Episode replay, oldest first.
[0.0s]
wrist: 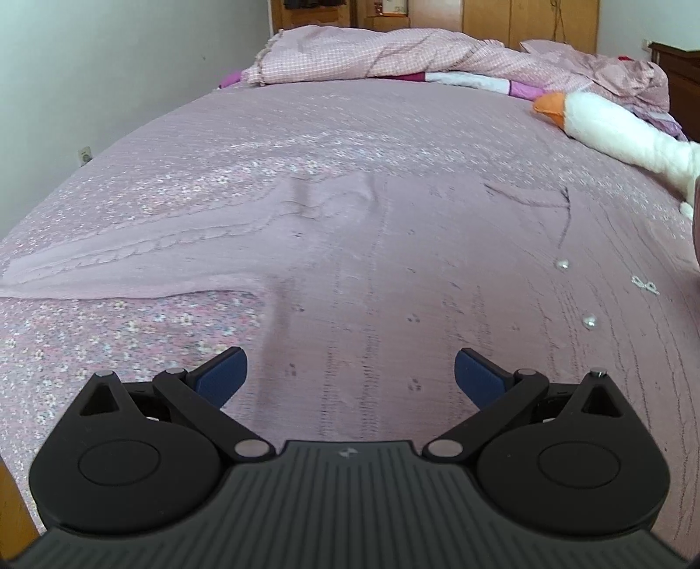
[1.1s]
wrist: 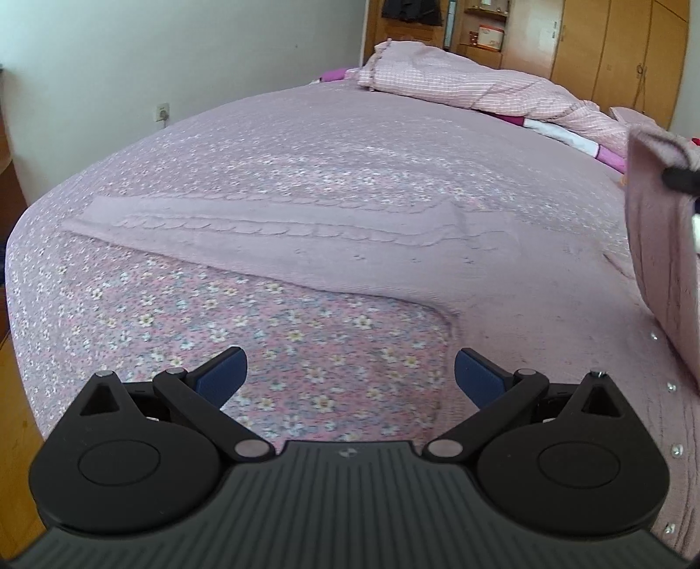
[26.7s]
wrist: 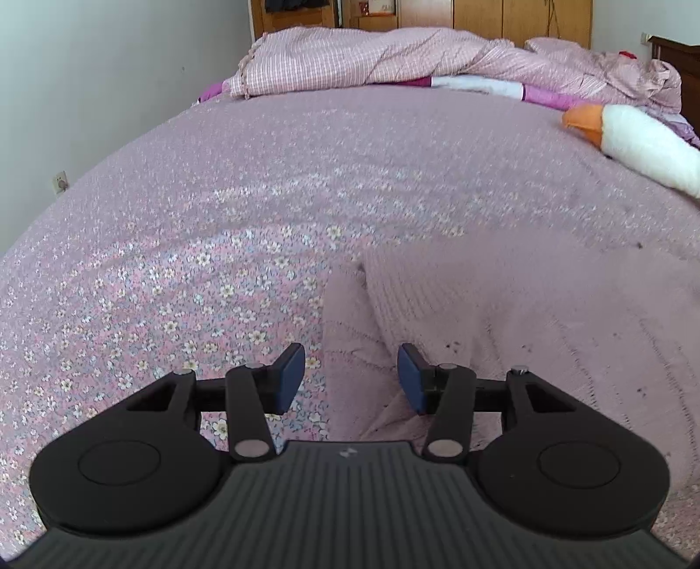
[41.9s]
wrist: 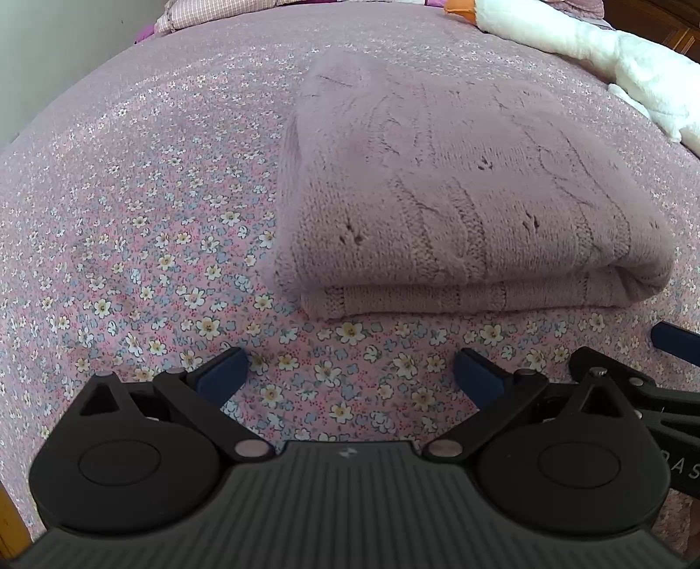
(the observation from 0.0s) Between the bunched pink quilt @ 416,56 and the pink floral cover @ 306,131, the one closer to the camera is the pink floral cover.
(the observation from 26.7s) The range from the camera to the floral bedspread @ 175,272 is 240 millimetres.
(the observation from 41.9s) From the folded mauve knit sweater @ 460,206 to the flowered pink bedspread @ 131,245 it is 182 millimetres.
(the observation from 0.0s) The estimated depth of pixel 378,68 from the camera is 852 millimetres.
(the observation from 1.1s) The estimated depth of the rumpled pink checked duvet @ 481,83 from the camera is 828 millimetres.
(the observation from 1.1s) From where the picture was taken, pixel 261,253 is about 260 millimetres away.
